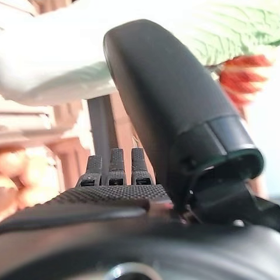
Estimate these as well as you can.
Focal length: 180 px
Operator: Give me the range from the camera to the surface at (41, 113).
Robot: 44.5 centimeters
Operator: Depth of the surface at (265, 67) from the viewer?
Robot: 38.9 centimeters
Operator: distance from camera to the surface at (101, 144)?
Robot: 42.8 centimeters
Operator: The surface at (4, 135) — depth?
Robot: 29.7 centimeters
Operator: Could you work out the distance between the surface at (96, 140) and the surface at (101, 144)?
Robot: 1.8 centimeters
